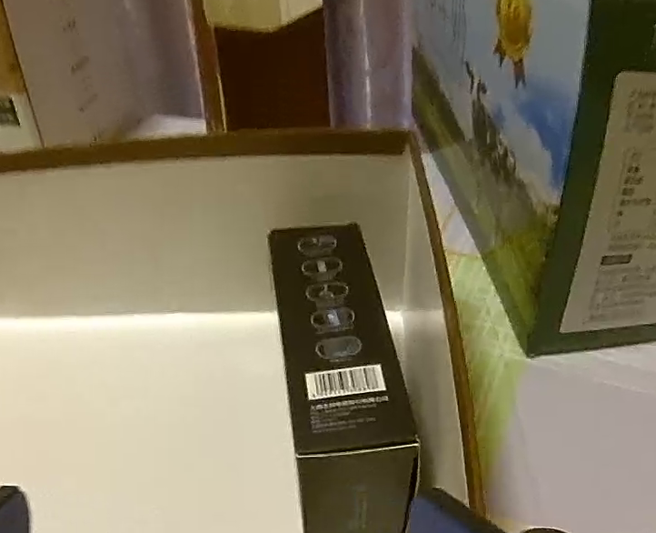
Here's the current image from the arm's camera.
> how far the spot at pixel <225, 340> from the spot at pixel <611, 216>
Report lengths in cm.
21.1
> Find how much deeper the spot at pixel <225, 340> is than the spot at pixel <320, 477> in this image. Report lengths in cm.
13.4
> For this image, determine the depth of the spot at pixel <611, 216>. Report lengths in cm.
29.8
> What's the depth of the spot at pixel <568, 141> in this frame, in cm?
27.3
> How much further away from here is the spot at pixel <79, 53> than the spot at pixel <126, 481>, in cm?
16.7
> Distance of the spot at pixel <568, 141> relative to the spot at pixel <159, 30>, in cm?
112.2
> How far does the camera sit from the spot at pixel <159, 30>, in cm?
123.3
